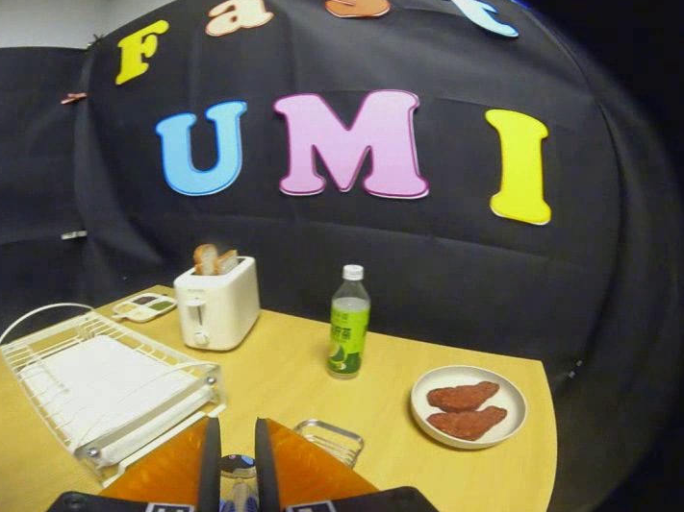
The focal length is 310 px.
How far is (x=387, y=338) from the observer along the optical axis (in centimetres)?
65.3

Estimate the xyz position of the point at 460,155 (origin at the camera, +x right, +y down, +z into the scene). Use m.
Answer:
(0.284, -0.261, 0.647)

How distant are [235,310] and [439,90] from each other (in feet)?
2.394

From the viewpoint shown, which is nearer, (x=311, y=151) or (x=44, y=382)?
(x=44, y=382)

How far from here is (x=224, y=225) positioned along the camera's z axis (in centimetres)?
82.0

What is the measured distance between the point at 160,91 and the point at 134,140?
220 mm

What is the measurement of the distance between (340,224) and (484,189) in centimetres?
36.2

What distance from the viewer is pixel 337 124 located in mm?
688

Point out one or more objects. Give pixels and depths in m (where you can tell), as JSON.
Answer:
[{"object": "wooden table", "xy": [290, 382], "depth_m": 0.479}, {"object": "white toaster", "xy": [217, 303], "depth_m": 0.519}, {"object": "clear wire basket", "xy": [330, 436]}, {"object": "white plate", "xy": [469, 406], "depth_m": 0.400}, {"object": "green-labelled bottle", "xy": [349, 324], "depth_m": 0.472}, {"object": "white dish rack", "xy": [108, 382], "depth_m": 0.385}]

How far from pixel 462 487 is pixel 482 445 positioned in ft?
0.232

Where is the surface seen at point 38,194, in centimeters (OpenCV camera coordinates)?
(-103.2, -31.5, 71.2)

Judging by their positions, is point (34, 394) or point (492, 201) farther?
point (492, 201)

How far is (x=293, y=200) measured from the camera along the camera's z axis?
0.758 meters

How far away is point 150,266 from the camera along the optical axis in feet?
3.079

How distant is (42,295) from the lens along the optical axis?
742 millimetres

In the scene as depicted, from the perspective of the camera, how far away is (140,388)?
0.392 metres

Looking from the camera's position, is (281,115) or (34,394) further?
(281,115)

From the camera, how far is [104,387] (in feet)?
1.218
